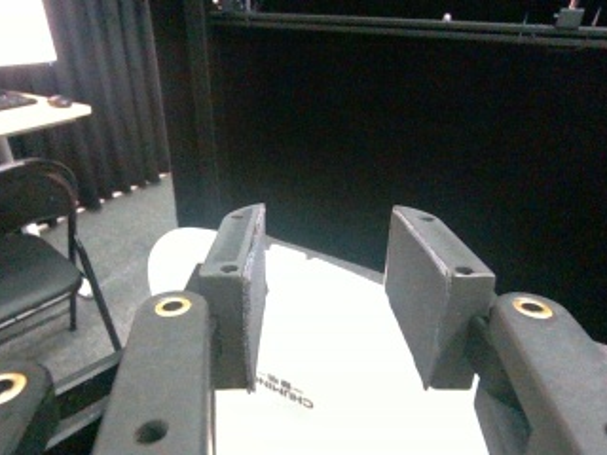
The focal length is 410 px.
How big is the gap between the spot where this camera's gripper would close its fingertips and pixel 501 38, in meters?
1.074

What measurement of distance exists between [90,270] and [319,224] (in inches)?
30.00

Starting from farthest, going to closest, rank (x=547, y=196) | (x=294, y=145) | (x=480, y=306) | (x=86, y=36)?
(x=86, y=36), (x=294, y=145), (x=547, y=196), (x=480, y=306)

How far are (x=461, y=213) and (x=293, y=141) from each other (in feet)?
1.921

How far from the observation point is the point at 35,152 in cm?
197.8

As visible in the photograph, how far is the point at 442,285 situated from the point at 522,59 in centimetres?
114.4

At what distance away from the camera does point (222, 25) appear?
130.0cm

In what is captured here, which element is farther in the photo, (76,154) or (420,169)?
(76,154)

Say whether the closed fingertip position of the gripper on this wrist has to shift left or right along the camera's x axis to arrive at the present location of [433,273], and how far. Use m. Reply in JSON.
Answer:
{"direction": "right", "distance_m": 0.020}

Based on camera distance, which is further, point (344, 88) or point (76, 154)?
point (76, 154)

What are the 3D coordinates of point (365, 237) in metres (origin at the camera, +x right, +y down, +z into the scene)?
(0.213, 0.036, 1.441)

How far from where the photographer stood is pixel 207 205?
1.590m

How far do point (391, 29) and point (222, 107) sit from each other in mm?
616

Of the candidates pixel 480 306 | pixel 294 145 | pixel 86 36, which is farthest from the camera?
pixel 86 36

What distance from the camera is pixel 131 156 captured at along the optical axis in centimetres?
245.7

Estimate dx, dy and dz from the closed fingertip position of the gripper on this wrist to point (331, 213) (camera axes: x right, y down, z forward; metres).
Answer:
(0.089, -0.057, 1.339)

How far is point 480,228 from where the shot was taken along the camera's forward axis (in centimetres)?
125.6

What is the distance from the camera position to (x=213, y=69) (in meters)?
1.330

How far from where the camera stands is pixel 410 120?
1197 millimetres

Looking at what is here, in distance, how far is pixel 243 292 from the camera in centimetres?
7.6

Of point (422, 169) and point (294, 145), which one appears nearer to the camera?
point (422, 169)

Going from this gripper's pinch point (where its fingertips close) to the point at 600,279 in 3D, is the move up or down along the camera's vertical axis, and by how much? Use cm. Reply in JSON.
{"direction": "down", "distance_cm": 14.0}

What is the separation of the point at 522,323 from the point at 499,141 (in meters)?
1.192

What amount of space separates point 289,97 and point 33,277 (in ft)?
2.957

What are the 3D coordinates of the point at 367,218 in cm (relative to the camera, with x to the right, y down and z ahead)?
(21.3, -2.9, 140.3)

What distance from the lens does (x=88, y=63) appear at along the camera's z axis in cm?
208.4

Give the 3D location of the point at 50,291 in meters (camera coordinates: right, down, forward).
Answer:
(-0.634, 0.159, 1.005)
